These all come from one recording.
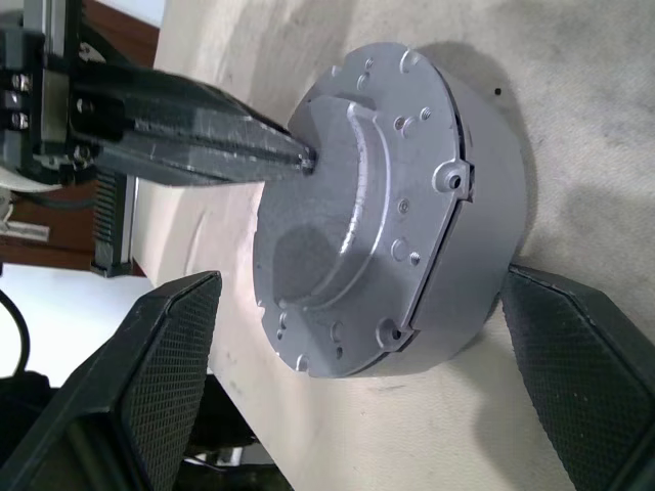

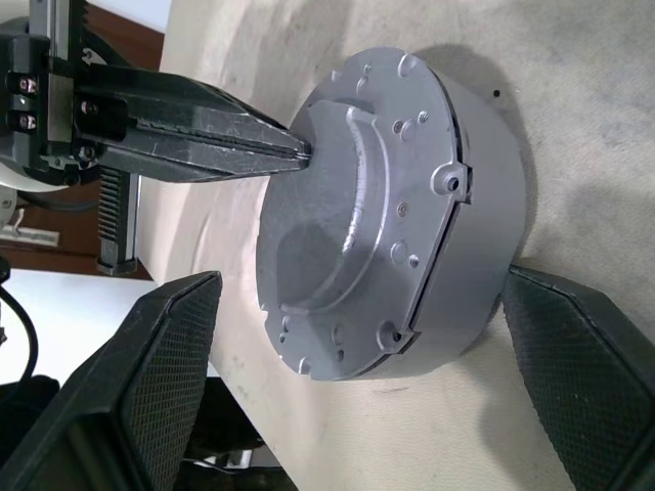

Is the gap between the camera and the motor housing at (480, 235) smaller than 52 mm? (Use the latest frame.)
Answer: no
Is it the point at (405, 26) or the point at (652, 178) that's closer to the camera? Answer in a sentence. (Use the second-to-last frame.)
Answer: The point at (652, 178) is the nearer one.
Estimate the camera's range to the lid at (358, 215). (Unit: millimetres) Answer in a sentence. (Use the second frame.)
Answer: The depth is 99 mm.
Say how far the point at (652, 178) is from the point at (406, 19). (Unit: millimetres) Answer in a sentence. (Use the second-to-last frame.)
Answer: The distance is about 103 mm.
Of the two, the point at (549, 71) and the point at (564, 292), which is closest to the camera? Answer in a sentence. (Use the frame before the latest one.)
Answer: I'd say the point at (564, 292).
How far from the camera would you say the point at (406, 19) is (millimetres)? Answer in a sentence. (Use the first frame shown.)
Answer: Its depth is about 149 mm.
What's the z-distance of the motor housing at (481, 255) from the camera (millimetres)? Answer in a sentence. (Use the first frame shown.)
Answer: I'd say 86 mm.
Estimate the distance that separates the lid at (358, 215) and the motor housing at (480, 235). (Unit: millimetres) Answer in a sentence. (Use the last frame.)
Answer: It's about 29 mm.
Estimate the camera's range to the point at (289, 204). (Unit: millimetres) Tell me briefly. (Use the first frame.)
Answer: Approximately 124 mm.
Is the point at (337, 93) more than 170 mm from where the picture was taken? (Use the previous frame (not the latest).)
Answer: no
